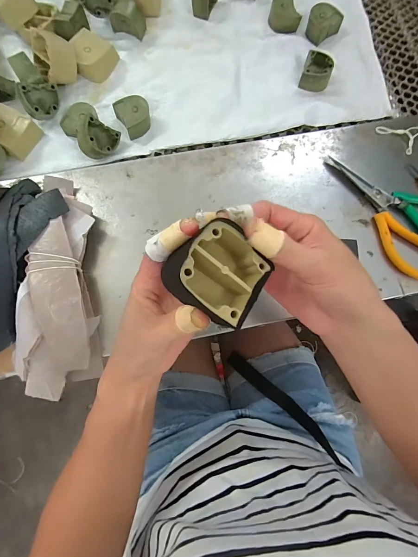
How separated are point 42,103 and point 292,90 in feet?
1.145

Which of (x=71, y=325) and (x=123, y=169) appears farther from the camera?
(x=123, y=169)

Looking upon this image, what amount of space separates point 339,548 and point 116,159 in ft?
1.409

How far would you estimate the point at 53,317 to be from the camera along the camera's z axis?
277mm

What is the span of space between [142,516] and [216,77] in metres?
0.567

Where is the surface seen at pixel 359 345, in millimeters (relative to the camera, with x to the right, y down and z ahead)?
(109, 49, 208)

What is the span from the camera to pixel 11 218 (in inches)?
11.48

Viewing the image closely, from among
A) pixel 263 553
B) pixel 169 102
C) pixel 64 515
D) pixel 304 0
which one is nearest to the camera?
pixel 263 553

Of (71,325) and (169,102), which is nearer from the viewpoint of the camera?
(71,325)

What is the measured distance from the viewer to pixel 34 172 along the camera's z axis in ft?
1.180

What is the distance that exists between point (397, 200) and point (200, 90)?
30.2 cm

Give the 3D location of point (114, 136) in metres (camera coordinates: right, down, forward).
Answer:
(-0.123, -0.186, 0.362)

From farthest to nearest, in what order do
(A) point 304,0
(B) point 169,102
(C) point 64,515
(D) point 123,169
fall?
(A) point 304,0
(B) point 169,102
(D) point 123,169
(C) point 64,515

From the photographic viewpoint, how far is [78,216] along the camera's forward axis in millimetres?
309

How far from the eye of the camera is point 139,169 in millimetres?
355

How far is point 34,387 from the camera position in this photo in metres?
0.282

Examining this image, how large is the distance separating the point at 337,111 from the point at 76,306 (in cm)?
42.9

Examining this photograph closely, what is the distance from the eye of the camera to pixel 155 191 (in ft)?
1.141

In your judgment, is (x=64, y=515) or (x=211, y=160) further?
(x=211, y=160)

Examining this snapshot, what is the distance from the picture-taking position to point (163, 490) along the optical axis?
0.333 metres

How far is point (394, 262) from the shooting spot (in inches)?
13.44

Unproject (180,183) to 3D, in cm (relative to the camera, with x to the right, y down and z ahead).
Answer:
(-3.6, -11.9, 34.8)

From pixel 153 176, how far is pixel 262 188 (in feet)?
0.461
